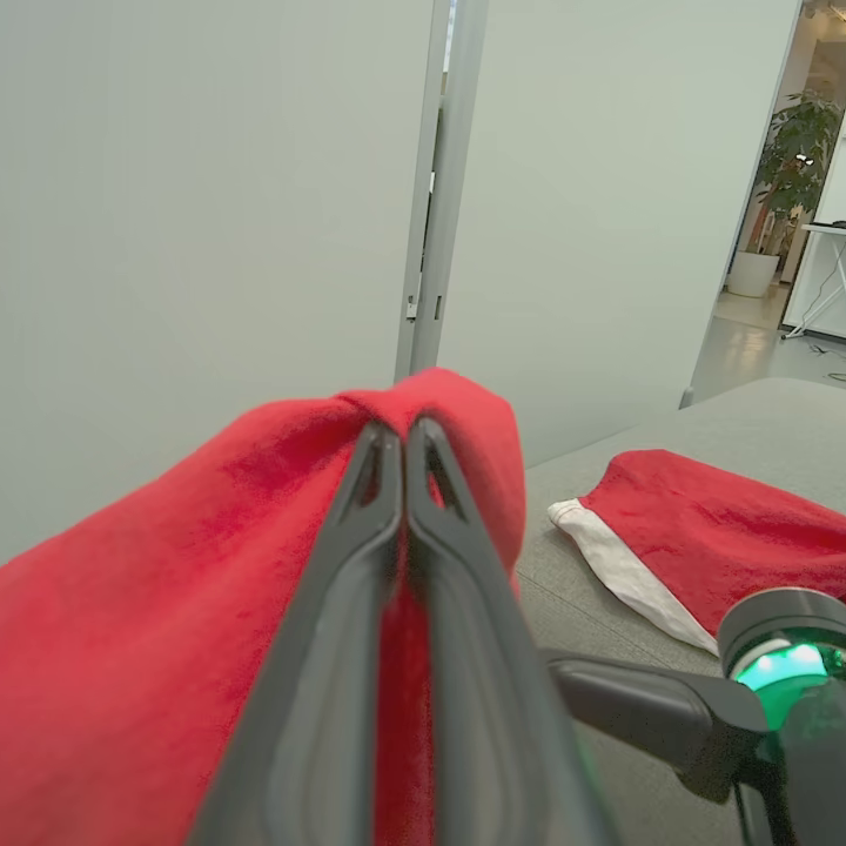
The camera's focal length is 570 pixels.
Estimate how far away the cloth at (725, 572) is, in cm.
44.0
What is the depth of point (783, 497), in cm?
42.6
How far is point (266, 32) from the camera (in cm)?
53.1
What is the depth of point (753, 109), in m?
1.23
